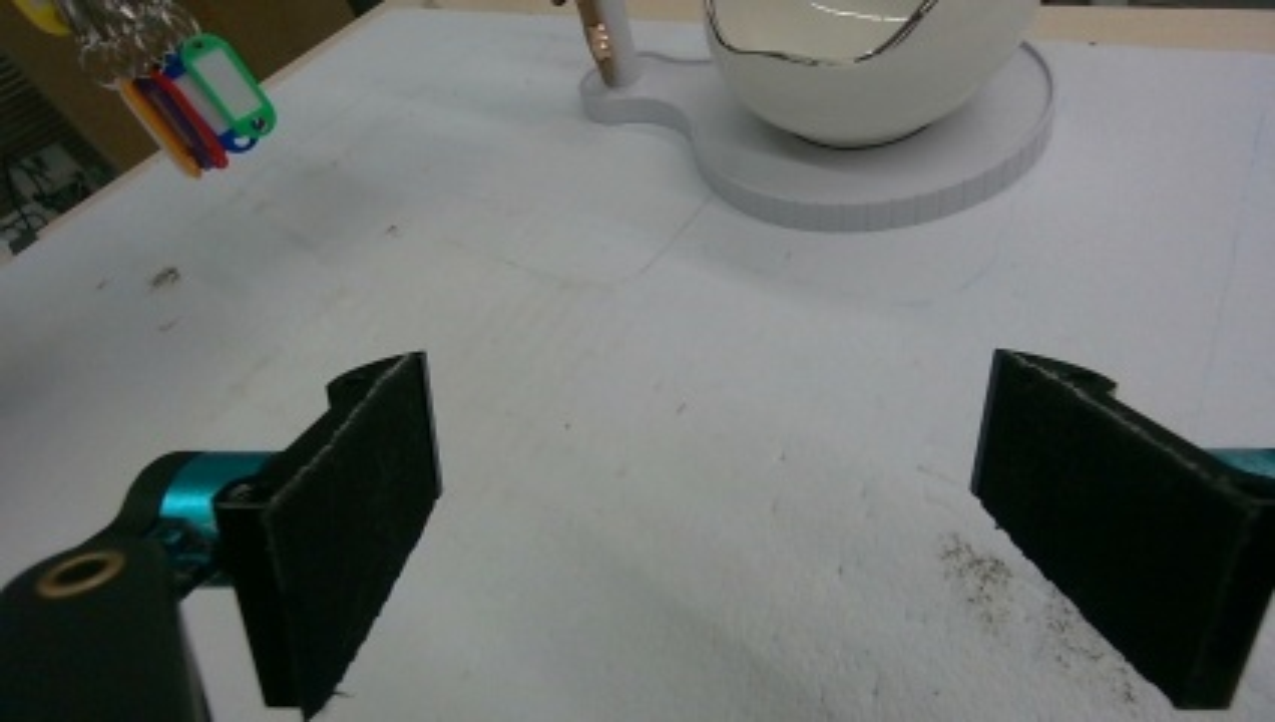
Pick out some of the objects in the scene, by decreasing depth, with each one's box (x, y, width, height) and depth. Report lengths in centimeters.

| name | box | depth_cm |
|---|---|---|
| colorful key tag | [150, 69, 79, 99] | 27.7 |
| gray plastic tray | [580, 42, 475, 190] | 27.4 |
| colorful key tag | [180, 33, 97, 105] | 27.0 |
| colorful key tag | [162, 54, 94, 99] | 26.3 |
| colorful key tag | [132, 78, 82, 93] | 26.3 |
| white ceramic bowl | [704, 0, 333, 147] | 24.3 |

